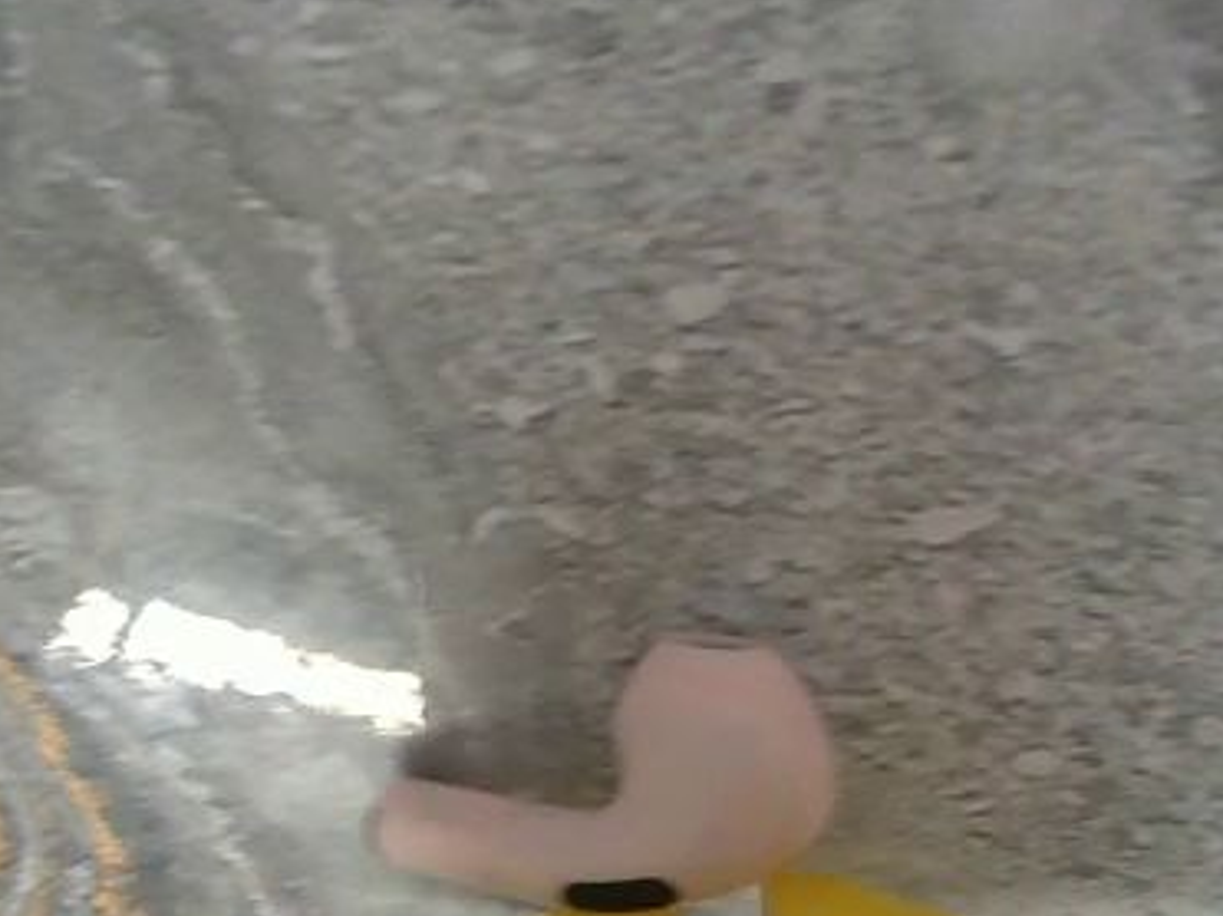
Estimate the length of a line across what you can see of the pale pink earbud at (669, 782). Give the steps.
Real span ~ 2.8 cm
Opposite edges: (473, 886), (811, 708)
Span in the image = sqrt((811 - 473)**2 + (886 - 708)**2) = 382 px
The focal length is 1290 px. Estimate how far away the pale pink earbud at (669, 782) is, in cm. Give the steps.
Depth = focal length * real span / span in the image = 1290 * 2.8 / 382 = 9.5 cm
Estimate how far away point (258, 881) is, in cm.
9.8
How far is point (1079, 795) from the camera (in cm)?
9.5
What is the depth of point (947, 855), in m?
0.097
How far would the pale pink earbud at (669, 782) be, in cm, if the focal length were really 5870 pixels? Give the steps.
Depth = focal length * real span / span in the image = 5870 * 2.8 / 382 = 43.0 cm
